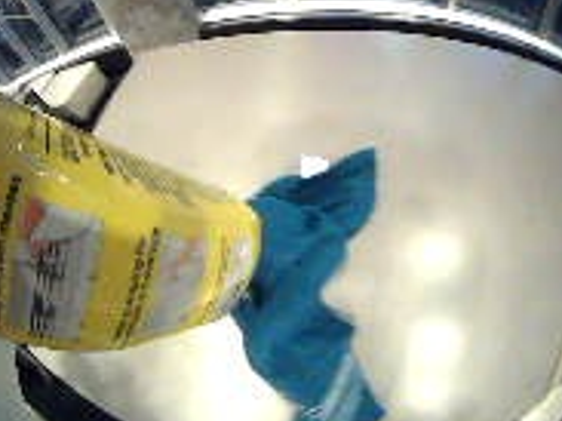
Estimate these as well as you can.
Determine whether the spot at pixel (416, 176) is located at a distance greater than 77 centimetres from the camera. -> No.
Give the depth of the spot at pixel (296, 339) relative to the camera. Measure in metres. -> About 0.262 metres from the camera.
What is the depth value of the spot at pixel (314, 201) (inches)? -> About 13.6 inches from the camera.
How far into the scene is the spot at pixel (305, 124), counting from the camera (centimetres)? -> About 41.9 centimetres.
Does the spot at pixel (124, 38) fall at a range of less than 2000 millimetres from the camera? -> Yes.
